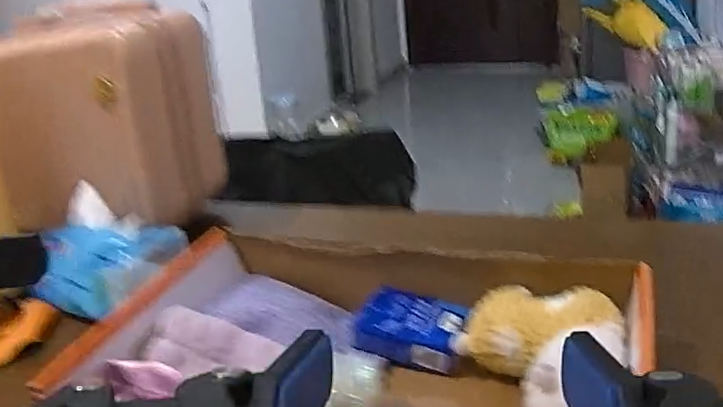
Looking at the picture, would you say the blue packet is left or right of the tissue pack?
Answer:
right
Is the blue packet skinnier than 20 cm?
Answer:
yep
From what you can see on screen, is the tissue pack up or down from the blue packet?
Answer:
up
